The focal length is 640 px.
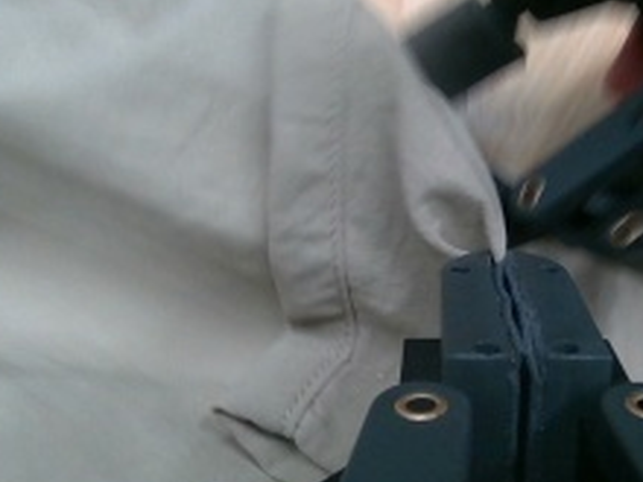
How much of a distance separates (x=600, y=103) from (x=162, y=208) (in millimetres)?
132

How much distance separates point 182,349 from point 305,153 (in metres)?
0.067

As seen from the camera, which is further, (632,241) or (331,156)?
(331,156)

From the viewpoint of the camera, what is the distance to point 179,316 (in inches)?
7.59

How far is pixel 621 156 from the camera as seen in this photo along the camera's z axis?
10.1 centimetres

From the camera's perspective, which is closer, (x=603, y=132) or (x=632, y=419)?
(x=632, y=419)

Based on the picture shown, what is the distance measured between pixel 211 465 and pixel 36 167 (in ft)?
0.331

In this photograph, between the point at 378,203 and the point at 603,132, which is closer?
the point at 603,132

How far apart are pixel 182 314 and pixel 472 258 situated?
0.343 feet

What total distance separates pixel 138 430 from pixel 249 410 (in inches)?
1.30

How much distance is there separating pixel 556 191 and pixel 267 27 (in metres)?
0.130

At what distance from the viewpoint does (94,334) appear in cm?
19.3

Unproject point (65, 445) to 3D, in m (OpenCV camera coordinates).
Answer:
(-0.067, 0.055, 0.180)

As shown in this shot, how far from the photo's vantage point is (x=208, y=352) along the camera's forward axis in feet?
0.617

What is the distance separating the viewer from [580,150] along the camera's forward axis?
0.354 ft

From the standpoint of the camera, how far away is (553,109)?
0.181 m

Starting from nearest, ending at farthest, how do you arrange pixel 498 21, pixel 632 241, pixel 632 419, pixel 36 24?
1. pixel 632 419
2. pixel 632 241
3. pixel 498 21
4. pixel 36 24

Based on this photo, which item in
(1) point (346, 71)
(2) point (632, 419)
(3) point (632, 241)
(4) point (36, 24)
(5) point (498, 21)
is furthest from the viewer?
(4) point (36, 24)

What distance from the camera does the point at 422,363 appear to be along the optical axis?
8.9cm

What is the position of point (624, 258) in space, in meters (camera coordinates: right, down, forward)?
(0.049, 0.003, 0.097)

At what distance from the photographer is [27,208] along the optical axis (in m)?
0.203

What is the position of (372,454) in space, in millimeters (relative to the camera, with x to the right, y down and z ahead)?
(5, 22, 64)

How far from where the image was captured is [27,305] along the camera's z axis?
0.198m
